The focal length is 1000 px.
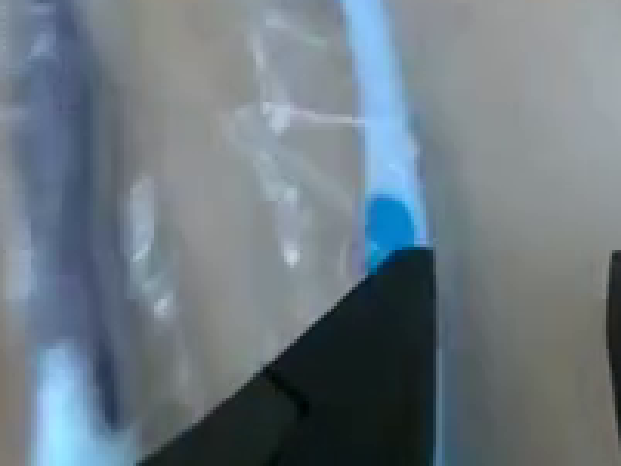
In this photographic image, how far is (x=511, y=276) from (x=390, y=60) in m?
0.031

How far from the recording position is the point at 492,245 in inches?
4.79

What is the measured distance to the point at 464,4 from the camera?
125 mm

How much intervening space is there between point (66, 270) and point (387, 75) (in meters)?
0.046

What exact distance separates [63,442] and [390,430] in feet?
0.204

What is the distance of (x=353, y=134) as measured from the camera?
0.127 m

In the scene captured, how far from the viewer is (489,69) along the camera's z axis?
0.124 m

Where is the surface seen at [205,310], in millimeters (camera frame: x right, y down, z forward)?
(-13, 9, 129)

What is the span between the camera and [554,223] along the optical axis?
120 mm

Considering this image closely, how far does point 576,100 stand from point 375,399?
0.063 metres

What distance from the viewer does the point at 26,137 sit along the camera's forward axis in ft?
0.436

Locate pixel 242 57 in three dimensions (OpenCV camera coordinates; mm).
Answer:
(-9, -23, 132)

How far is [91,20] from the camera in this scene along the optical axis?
5.40 inches

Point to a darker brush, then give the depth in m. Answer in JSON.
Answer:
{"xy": [29, 23], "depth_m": 0.135}

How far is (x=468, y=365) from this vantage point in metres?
0.121
